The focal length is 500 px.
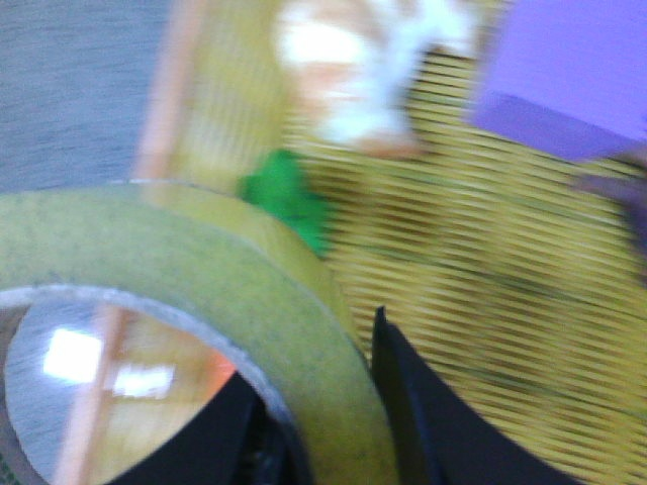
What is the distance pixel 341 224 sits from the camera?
0.871ft

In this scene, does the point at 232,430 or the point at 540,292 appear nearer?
the point at 232,430

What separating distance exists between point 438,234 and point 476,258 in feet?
0.076

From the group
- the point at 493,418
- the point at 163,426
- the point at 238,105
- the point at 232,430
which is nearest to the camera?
the point at 232,430

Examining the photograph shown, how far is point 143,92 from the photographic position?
0.932 feet

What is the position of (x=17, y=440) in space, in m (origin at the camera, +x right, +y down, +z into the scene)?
(-0.077, 0.053, 0.128)

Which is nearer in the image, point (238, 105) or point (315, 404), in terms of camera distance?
point (315, 404)

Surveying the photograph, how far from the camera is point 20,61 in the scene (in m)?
0.287

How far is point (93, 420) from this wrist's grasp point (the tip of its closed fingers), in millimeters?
136

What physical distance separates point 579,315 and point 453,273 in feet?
0.223

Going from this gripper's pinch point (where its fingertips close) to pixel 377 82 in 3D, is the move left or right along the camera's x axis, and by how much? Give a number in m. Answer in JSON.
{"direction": "right", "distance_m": 0.023}

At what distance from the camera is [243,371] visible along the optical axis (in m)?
0.083

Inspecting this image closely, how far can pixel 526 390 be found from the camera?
256mm

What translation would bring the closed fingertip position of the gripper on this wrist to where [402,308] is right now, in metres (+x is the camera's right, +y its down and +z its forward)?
(0.040, 0.009, 0.144)

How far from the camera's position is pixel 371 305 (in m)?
0.261

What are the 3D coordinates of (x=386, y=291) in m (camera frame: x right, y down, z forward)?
(0.035, 0.032, 0.262)

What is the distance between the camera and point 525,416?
0.834 ft

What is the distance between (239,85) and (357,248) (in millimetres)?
101

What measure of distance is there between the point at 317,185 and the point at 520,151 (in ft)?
0.359

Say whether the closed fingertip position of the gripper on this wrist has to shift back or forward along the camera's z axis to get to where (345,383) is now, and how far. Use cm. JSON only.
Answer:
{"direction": "back", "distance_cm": 3.1}

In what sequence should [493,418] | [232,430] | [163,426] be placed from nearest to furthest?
1. [232,430]
2. [163,426]
3. [493,418]

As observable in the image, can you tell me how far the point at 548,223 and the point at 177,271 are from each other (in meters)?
0.238

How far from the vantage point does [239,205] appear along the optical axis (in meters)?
0.104

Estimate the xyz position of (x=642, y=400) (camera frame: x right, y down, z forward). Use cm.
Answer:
(16.4, 8.6, 25.5)

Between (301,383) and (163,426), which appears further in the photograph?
(163,426)

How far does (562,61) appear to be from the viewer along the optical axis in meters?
0.206

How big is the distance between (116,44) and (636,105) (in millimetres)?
265
